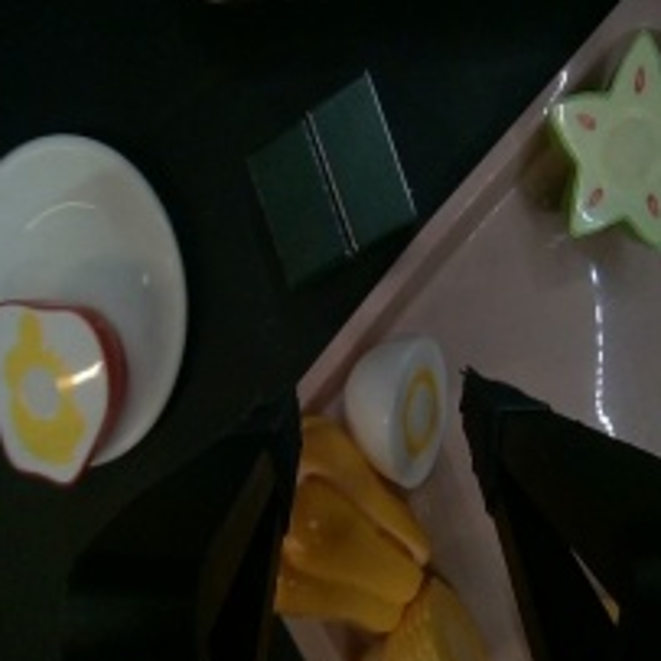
Tell me the distance between the camera and the pink plate at pixel column 542, row 271. Report lengths in cm.

20.3

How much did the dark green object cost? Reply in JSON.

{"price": null, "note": "can't tell from the photo"}

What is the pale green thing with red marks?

It is a star-shaped piece that looks like a toy star fruit slice.

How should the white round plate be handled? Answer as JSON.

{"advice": "Remove the item resting on it first, then grip the rim gently and keep it level."}

Which has the larger depth value, the surface at column 542, row 27 or the surface at column 14, row 659?

surface at column 14, row 659

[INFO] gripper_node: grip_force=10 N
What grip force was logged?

10 N

